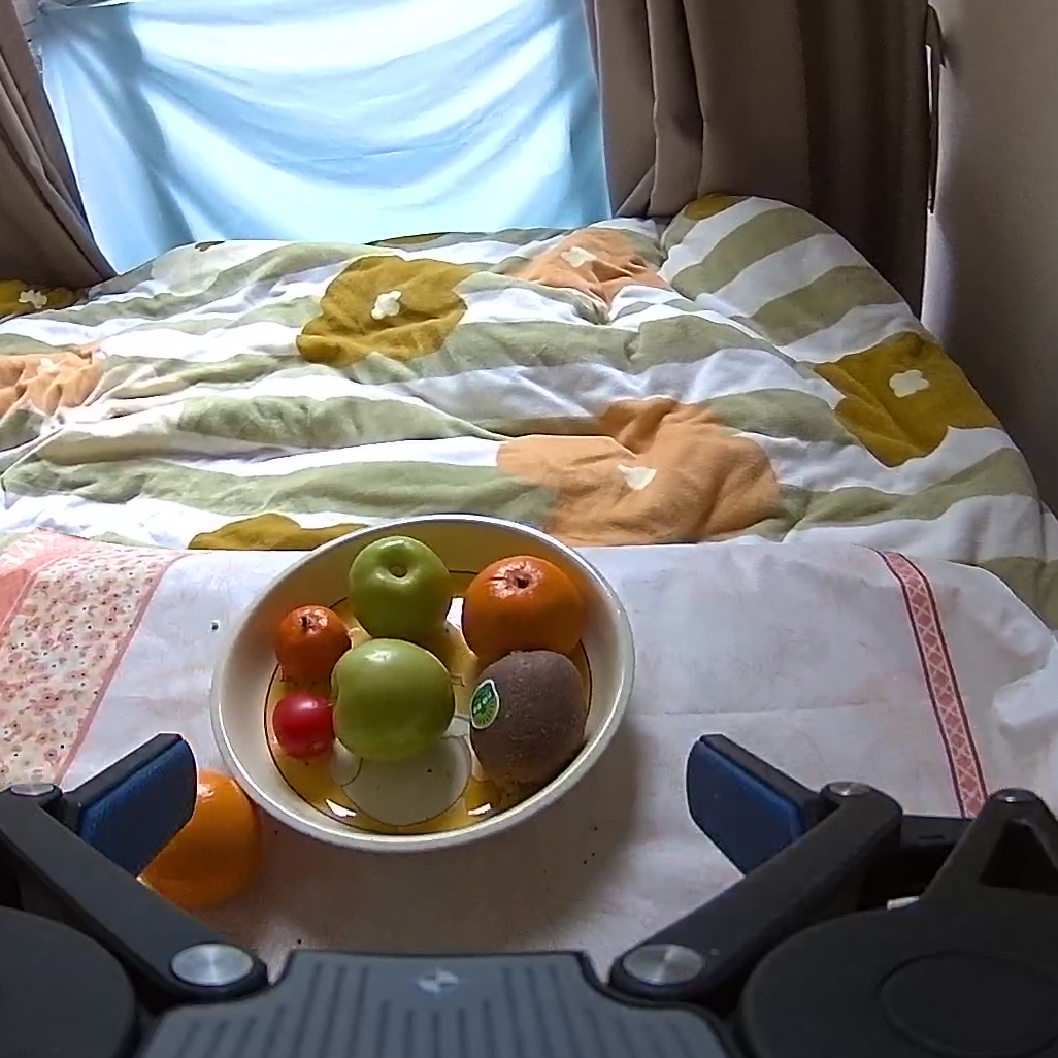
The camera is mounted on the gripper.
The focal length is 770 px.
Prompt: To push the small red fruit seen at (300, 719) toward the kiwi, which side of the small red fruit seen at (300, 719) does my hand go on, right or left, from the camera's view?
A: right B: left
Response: B

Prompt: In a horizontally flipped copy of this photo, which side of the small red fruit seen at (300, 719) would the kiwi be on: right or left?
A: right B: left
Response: B

